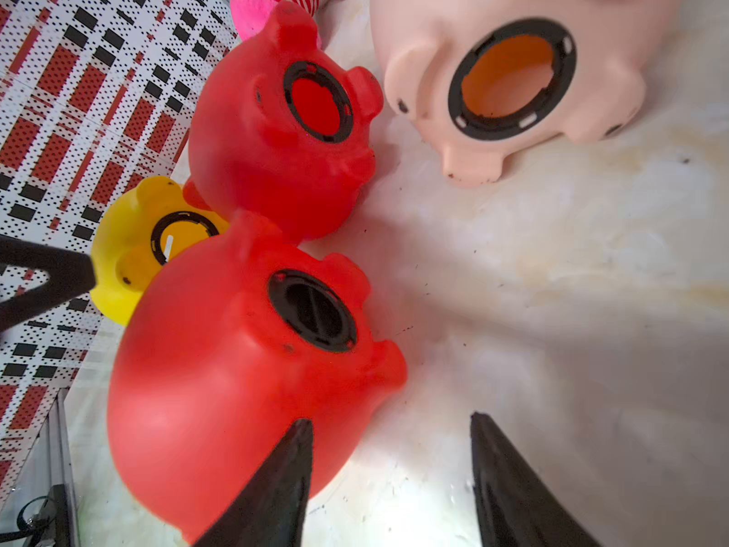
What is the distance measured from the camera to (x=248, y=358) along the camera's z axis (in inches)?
4.02

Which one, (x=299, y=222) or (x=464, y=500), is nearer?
(x=464, y=500)

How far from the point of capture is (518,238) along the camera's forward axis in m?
0.142

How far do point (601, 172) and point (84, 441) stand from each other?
23.16 inches

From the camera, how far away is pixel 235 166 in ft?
0.533

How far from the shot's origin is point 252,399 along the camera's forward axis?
10.3 cm

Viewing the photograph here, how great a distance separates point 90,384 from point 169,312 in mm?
494

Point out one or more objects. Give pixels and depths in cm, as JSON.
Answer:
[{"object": "round black plug", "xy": [313, 310], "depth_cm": 12.3}]

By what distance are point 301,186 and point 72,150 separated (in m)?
0.577

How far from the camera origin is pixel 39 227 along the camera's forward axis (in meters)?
0.517

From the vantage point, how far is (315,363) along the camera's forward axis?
10.8 cm

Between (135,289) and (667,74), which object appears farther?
(135,289)

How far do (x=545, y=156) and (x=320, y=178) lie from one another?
0.117 meters

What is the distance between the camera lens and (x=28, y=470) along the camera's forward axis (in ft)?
1.695

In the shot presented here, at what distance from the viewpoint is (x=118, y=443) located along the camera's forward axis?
11.9cm

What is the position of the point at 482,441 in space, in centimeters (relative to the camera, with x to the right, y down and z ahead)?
(3.4, 4.5, 8.7)

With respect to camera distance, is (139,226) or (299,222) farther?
(139,226)

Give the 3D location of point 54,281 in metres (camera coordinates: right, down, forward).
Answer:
(-0.136, 0.003, 0.146)
